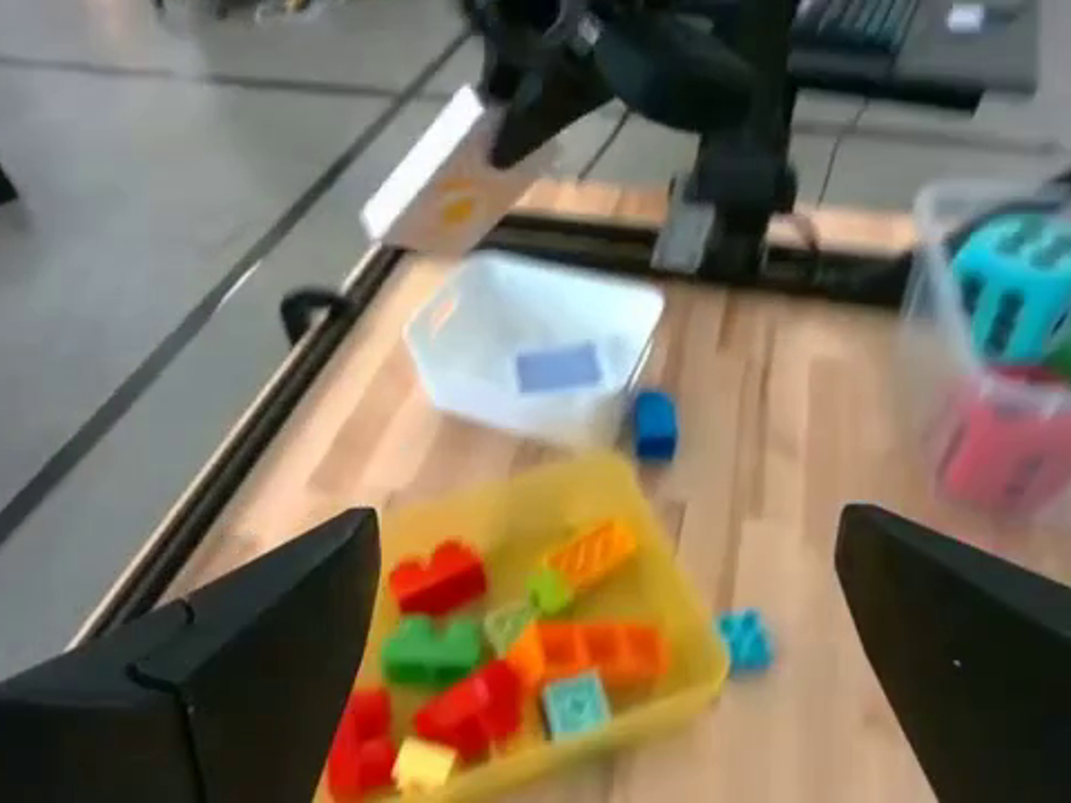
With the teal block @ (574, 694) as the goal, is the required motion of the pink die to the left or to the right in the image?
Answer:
left
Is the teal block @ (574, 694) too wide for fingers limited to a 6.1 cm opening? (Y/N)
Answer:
N
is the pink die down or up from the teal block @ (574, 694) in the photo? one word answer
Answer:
up
